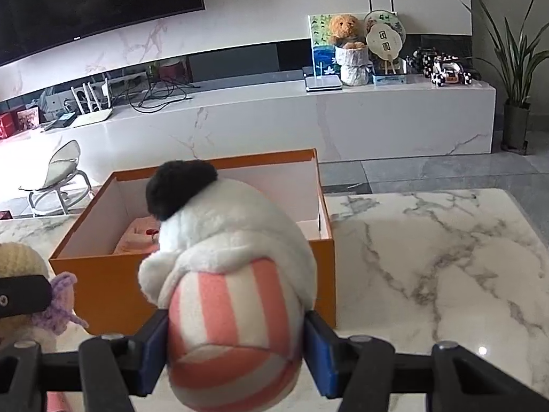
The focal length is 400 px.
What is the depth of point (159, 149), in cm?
169.2
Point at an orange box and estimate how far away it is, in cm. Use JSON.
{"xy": [109, 299], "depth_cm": 40.9}
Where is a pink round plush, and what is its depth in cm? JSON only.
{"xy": [234, 333], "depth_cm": 11.1}
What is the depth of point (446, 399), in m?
0.063
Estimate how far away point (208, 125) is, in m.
1.609
